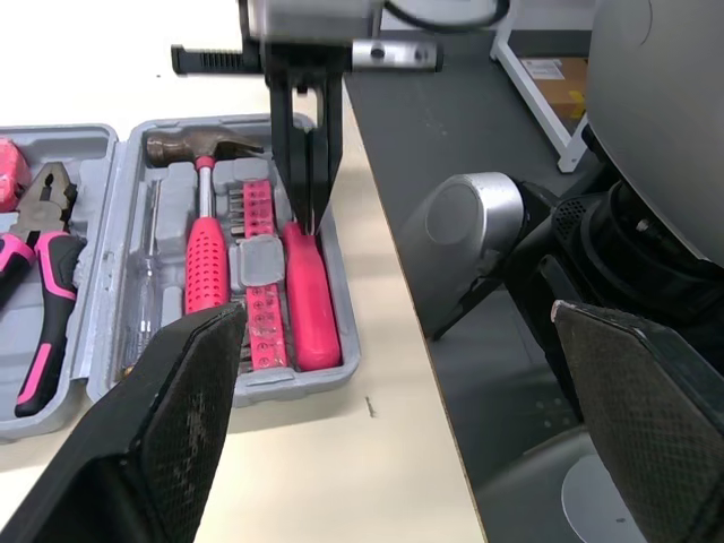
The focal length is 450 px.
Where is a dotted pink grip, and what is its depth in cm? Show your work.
Position in the image: (207, 265)
Edge pixels: (187, 265), (227, 265)
Apparent size = 227 − 187 = 40 px
True size ≈ 2.1 cm
Distance = focal length × true size / apparent size = 450 × 2.1 / 40 = 23.6 cm
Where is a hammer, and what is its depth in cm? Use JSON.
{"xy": [199, 146], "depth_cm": 28.3}
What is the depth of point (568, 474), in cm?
26.9
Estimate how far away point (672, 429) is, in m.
0.06
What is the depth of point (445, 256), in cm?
38.3
